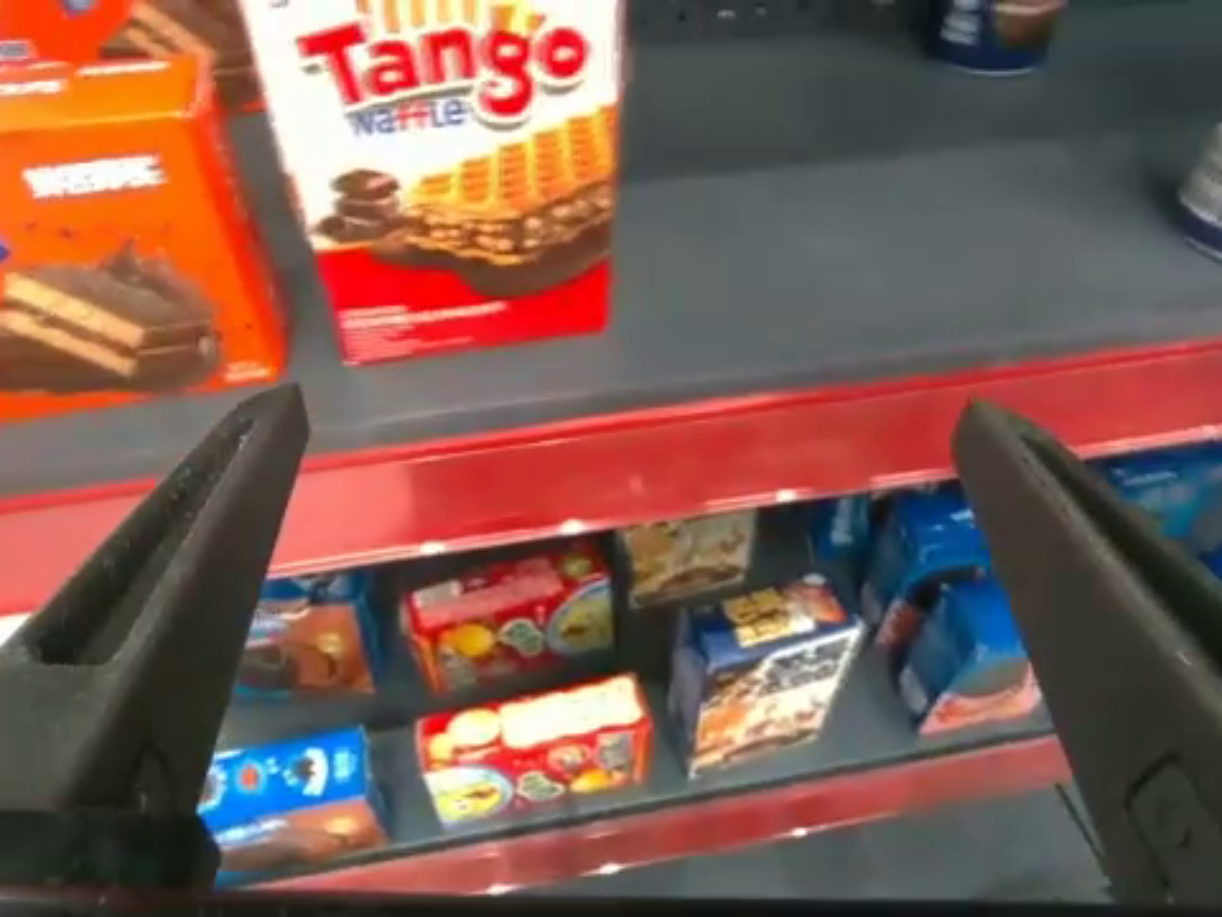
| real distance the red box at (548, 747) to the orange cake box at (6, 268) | 39 cm |
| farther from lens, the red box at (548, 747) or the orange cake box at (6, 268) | The red box |
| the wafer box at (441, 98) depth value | 23 cm |
